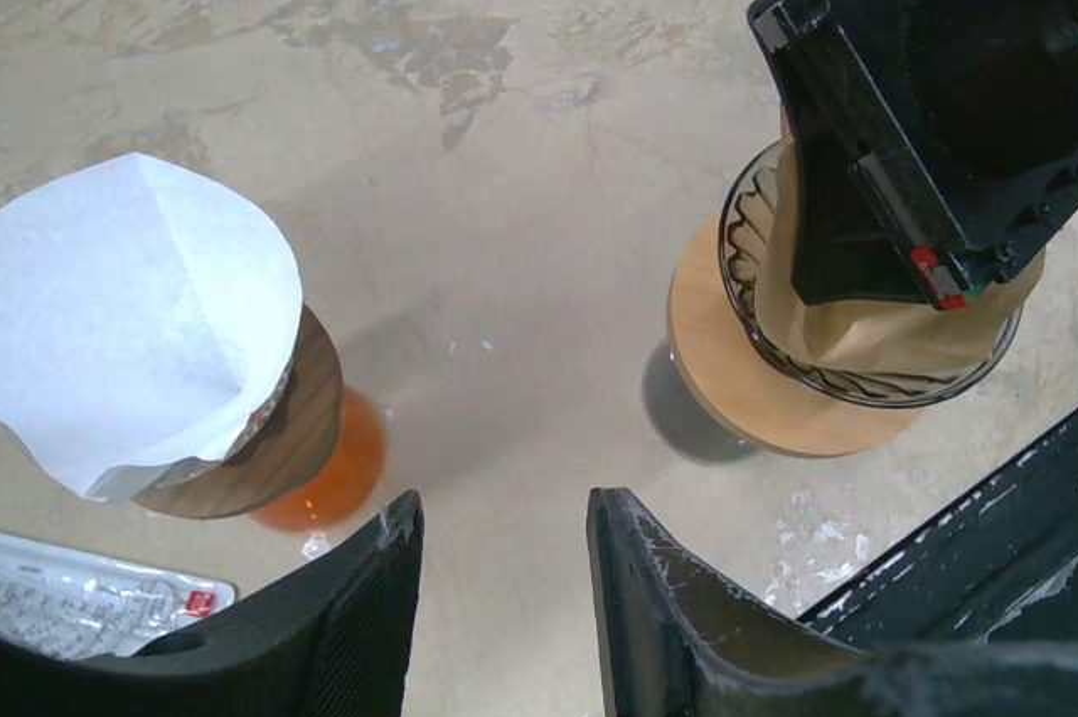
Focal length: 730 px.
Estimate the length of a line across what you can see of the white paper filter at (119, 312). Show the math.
True size ~ 9.2 cm
Endpoints: (25, 443), (214, 182)
Apparent size = sqrt((214 - 25)**2 + (443 - 182)**2) = 322 px
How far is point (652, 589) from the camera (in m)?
0.10
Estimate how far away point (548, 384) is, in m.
0.44
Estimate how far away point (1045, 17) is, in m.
0.15
